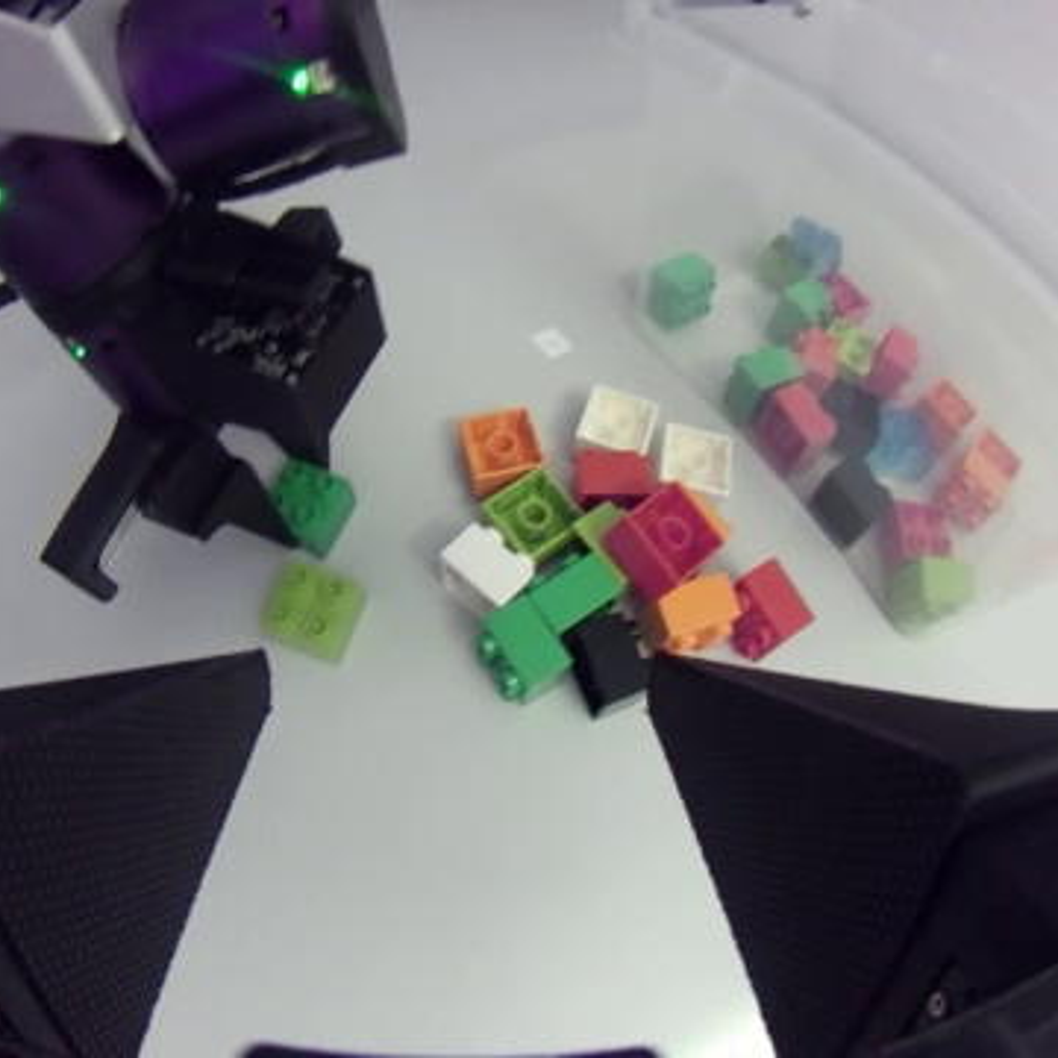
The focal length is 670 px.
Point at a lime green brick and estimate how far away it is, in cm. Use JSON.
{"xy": [312, 612], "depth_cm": 25.5}
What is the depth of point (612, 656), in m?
0.23
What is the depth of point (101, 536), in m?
0.18
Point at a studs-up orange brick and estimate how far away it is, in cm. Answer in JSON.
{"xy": [498, 436], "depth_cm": 29.2}
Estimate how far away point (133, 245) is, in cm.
15.0
